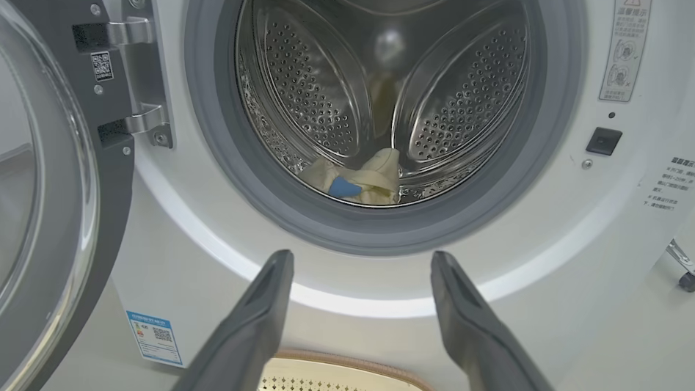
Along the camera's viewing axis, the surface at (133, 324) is 19.1 inches out.
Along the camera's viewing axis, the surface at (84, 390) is 20.3 inches out.
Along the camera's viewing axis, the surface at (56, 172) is 8.6 inches out.
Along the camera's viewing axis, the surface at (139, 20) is 11.6 inches out.
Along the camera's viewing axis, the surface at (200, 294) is 17.0 inches out.
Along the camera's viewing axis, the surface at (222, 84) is 13.4 inches out.
